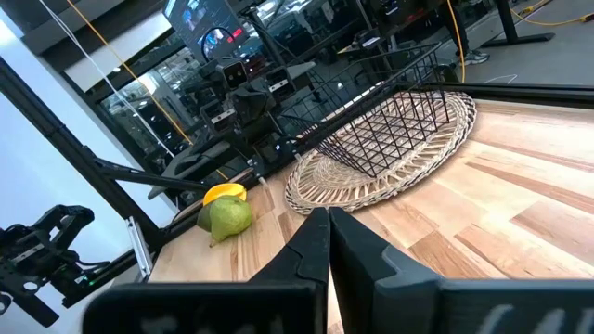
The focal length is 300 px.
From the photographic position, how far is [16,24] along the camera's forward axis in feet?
9.033

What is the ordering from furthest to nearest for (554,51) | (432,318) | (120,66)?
(120,66), (554,51), (432,318)

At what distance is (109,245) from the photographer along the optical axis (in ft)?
7.937

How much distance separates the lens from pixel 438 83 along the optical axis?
0.581 m

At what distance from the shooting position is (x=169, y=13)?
130.4 cm

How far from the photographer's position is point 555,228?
25.8cm

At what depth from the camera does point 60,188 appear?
2434mm

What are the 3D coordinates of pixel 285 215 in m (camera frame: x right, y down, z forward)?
(-0.032, 0.087, 0.537)

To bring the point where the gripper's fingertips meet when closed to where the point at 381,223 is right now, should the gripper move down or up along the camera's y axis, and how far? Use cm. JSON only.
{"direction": "down", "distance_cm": 5.2}

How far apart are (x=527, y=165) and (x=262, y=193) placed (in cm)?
49.9

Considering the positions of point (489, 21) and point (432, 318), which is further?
point (489, 21)

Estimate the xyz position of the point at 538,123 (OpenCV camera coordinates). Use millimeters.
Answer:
(297, -54, 377)

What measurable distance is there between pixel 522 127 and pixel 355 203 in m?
0.238

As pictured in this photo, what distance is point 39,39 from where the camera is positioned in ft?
9.203

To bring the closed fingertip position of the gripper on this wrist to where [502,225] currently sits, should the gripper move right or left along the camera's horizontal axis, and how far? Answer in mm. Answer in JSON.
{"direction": "right", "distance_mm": 180}

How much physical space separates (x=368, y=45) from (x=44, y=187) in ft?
8.994

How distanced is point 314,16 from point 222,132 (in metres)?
3.457

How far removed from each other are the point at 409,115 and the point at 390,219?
288 mm

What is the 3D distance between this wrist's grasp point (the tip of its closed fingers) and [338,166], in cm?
47.2

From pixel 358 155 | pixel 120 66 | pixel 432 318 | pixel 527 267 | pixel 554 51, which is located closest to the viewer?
pixel 432 318

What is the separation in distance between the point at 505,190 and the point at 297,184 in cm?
37.1

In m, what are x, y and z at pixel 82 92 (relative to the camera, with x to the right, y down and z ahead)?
(-2.324, -0.782, 3.129)

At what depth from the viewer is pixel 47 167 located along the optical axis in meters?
2.405

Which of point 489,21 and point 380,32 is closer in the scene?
point 380,32

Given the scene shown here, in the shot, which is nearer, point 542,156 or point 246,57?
point 542,156

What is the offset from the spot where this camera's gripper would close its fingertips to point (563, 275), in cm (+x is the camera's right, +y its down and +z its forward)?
(18.6, 6.4, 11.7)

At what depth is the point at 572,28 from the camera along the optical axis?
2435 mm
